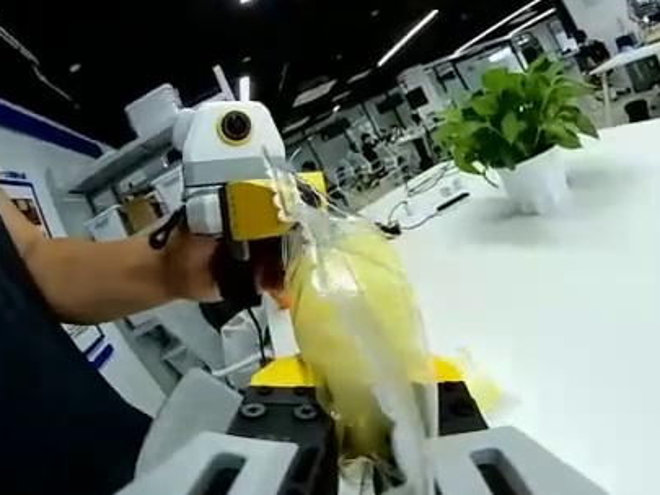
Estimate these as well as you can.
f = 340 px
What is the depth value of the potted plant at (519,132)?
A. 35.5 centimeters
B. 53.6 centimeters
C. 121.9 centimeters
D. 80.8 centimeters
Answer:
B
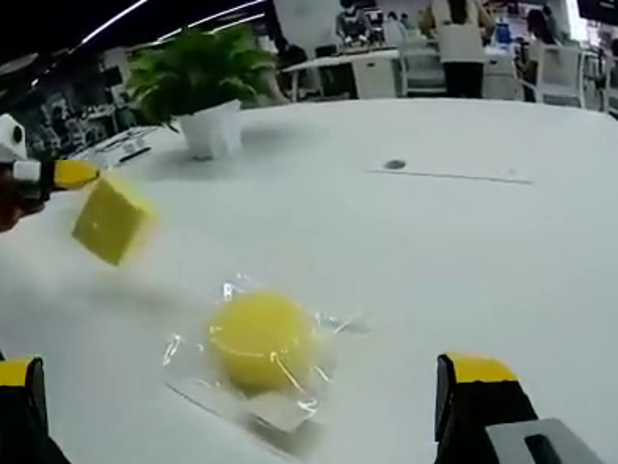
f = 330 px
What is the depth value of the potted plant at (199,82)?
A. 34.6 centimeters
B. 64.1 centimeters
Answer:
B
